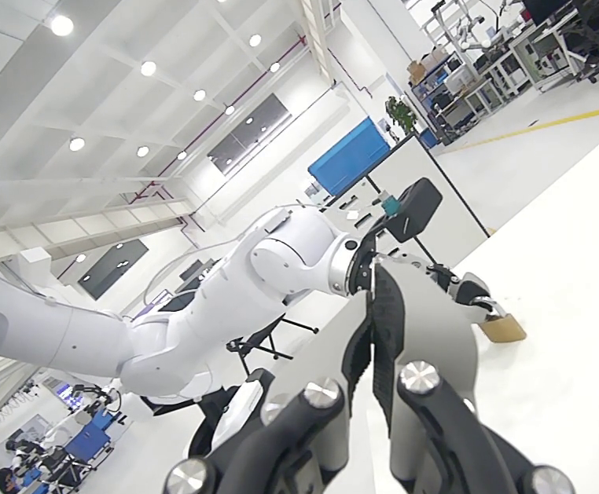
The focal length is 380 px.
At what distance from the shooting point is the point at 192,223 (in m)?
6.16

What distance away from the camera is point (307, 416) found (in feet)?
0.26

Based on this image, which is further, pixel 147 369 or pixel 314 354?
pixel 147 369

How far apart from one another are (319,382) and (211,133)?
258.84 inches

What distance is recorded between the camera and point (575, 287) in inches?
14.19

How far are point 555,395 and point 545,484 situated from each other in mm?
287

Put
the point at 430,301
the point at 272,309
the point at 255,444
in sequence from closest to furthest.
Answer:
1. the point at 255,444
2. the point at 430,301
3. the point at 272,309

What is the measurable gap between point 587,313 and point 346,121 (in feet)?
19.64

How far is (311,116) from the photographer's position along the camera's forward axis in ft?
19.67

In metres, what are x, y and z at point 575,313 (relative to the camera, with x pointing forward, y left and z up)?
(0.331, -0.275, -0.064)

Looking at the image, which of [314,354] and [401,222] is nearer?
[314,354]

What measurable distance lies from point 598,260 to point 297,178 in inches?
223.90

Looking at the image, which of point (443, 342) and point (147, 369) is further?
point (147, 369)

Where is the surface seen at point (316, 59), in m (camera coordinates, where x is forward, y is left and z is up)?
(6.137, -0.318, 2.899)

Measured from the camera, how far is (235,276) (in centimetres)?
48.4

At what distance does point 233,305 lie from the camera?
49.6cm

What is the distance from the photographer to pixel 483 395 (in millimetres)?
344

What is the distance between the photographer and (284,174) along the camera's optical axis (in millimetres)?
5988

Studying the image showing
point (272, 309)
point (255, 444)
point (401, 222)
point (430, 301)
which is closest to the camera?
point (255, 444)

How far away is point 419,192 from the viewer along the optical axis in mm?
360

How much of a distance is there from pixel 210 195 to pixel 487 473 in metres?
6.38

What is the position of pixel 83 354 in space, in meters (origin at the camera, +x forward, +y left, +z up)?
(0.499, 0.274, -0.138)

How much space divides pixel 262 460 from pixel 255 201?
603.0 cm
